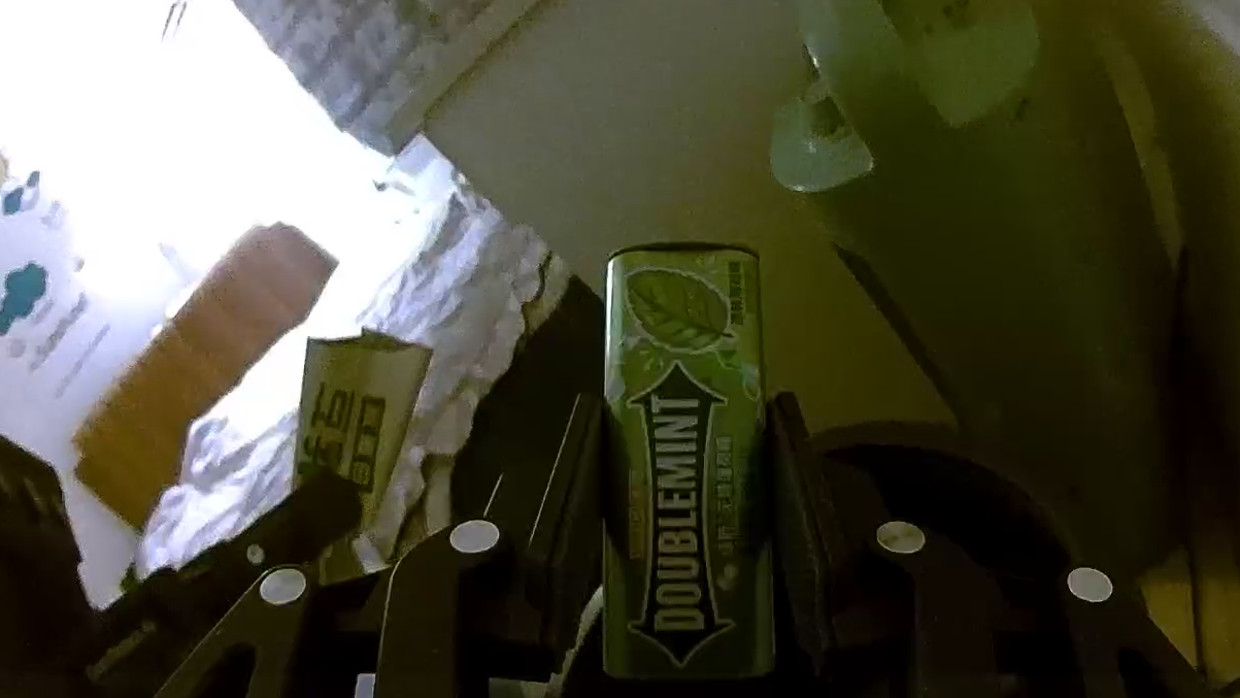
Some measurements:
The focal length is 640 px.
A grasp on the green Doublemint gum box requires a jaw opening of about 2.7 centimetres.
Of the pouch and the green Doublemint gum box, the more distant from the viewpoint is the pouch.
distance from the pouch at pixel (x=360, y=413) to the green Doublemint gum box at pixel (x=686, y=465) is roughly 15.0 centimetres
